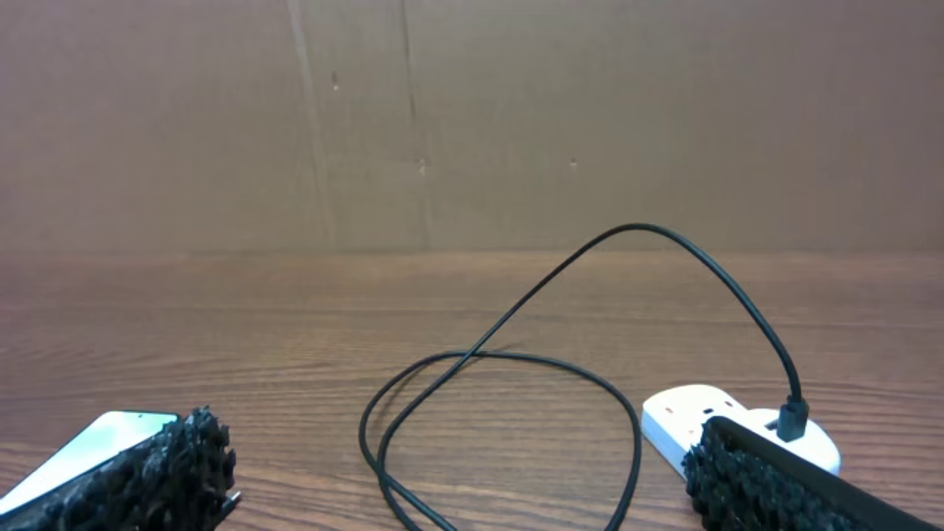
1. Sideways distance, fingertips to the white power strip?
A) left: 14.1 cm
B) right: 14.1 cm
B)
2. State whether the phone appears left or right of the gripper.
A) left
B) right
A)
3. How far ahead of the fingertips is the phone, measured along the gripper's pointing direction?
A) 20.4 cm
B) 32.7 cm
A)
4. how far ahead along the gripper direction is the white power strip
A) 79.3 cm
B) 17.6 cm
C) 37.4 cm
B)
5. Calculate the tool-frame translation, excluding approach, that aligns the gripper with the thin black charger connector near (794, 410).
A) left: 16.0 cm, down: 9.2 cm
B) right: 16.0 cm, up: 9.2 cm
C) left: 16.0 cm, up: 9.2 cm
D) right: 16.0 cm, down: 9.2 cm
D)
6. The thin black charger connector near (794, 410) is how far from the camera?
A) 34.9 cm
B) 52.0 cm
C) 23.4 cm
C)
